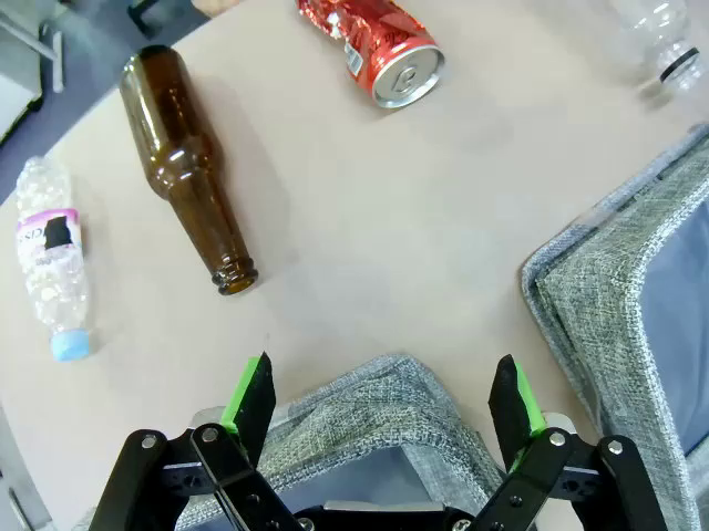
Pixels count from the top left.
### What's the camera's distance to the spot at pixel (506, 154)?
Approximately 21.3 centimetres.

### How long would a straight line from the spot at pixel (506, 154) to the spot at pixel (574, 195) be?
Around 4.7 centimetres, point to point.

### What depth would a depth sensor at the camera report for the spot at pixel (135, 406)?
That's 23.4 centimetres.

### Distance of the spot at pixel (472, 303) from the lens?
Approximately 21.4 centimetres.

### What depth does the camera see the spot at pixel (574, 195) at?
The camera is 20.9 centimetres from the spot at pixel (574, 195).

### Looking at this photo, what's the depth of the spot at pixel (532, 198)?
Roughly 21.1 centimetres from the viewpoint.

### The spot at pixel (248, 489) and the spot at pixel (555, 44): which is further from the camera?
The spot at pixel (555, 44) sits farther back.

